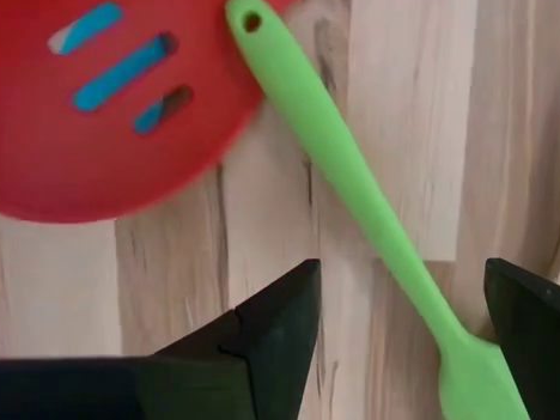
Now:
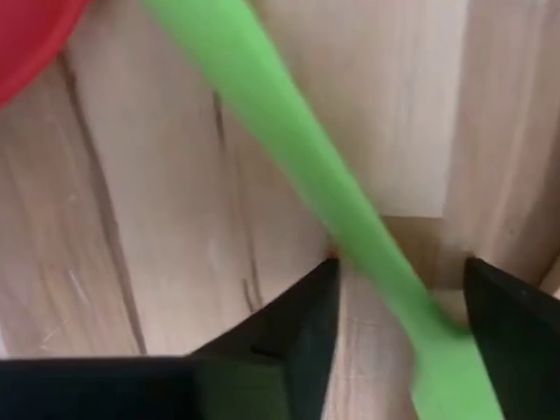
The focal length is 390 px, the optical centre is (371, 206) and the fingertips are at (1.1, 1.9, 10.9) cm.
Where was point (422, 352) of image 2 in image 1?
[448, 356]
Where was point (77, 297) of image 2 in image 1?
[187, 325]
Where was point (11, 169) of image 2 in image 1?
[165, 230]
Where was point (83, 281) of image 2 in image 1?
[194, 311]
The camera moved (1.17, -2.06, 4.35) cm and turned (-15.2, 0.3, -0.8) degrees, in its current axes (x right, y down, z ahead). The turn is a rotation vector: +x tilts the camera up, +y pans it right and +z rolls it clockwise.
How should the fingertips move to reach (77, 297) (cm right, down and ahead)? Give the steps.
In image 1: (187, 325)
Lens distortion: small
Without the rotation = (187, 325) rotated by (15.2, -0.3, 0.8) degrees = (191, 216)
Parallax in x = 191 - 77 = 114 px
Pixels from centre = 191 - 371 = -180 px
Depth = (focal length * move right - pixels from centre * move ahead) / parallax = (390 * 1.17 - (-180) * 4.35) / 114 = (456.3 - (-783)) / 114 = 1239.3 / 114 = 10.9 cm
Right of the camera ~ -8.4 cm
Down from the camera ~ 2.6 cm
From the fingertips = (right, down, depth) - fingertips = (-8.4, 2.6, 10.9) - (1.1, 1.9, 10.9) = (-9.5, 0.7, 0.0) cm
Between the fingers? no
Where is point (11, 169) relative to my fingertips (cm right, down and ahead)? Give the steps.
In image 1: (165, 230)
Lens distortion: small
Without the rotation = (165, 230) rotated by (15.2, -0.3, 0.8) degrees = (159, 122)
Parallax in x = 159 - 11 = 148 px
Pixels from centre = 159 - 371 = -212 px
Depth = (focal length * move right - pixels from centre * move ahead) / parallax = (390 * 1.17 - (-212) * 4.35) / 148 = (456.3 - (-922.2)) / 148 = 1378.5 / 148 = 9.3 cm
Right of the camera ~ -8.8 cm
Down from the camera ~ -0.9 cm
From the fingertips = (right, down, depth) - fingertips = (-8.8, -0.9, 9.3) - (1.1, 1.9, 10.9) = (-9.9, -2.8, -1.6) cm
Between the fingers? no
